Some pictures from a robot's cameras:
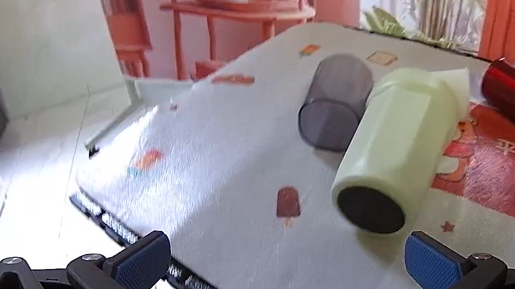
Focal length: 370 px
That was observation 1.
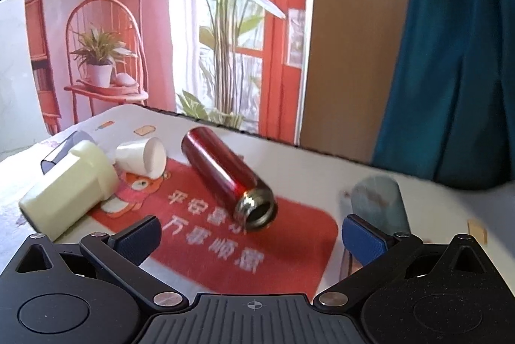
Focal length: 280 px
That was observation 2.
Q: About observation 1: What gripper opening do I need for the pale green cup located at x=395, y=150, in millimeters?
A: I'd say 77 mm.
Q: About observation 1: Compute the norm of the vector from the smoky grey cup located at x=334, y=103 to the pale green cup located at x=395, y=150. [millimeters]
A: Around 93 mm.
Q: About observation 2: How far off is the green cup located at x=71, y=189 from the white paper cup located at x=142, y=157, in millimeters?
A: My estimate is 121 mm.
